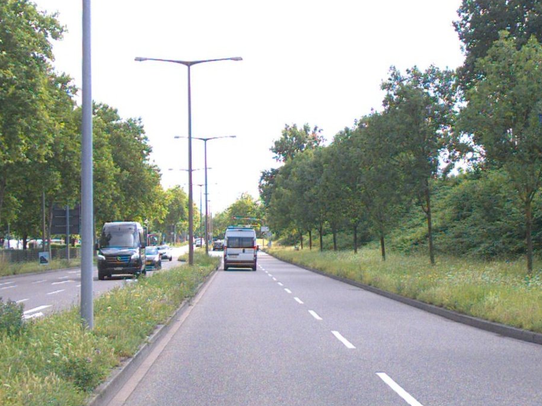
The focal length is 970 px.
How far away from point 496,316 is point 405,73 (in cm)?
2845

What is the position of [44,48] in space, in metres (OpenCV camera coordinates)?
(-10.54, -6.84, 45.48)

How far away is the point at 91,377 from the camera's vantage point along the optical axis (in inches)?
362

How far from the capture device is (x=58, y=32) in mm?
47234

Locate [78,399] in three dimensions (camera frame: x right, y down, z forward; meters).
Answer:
(-1.64, 1.59, 8.20)

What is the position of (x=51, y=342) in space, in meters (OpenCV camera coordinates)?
(-2.45, 1.49, 10.82)

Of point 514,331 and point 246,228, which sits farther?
point 246,228

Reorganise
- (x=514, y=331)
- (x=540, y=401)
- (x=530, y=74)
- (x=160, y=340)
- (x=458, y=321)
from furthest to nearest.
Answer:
(x=530, y=74), (x=458, y=321), (x=514, y=331), (x=160, y=340), (x=540, y=401)

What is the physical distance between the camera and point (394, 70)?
46.1m

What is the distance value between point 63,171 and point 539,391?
54.1m

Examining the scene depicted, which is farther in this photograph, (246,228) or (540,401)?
(246,228)

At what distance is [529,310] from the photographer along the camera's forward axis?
18738mm

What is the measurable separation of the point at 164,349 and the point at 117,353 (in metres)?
3.15

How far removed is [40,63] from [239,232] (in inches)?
755

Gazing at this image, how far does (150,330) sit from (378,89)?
33.7 metres

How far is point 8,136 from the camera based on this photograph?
138 feet

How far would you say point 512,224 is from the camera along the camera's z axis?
127 ft

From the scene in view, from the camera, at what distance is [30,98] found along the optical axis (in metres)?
43.4

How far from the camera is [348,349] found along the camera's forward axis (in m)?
14.7

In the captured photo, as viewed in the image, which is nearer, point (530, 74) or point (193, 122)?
point (530, 74)

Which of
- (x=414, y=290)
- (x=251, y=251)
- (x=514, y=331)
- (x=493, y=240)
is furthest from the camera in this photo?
(x=251, y=251)

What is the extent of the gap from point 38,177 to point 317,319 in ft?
150

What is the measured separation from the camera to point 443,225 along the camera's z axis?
63.6 meters
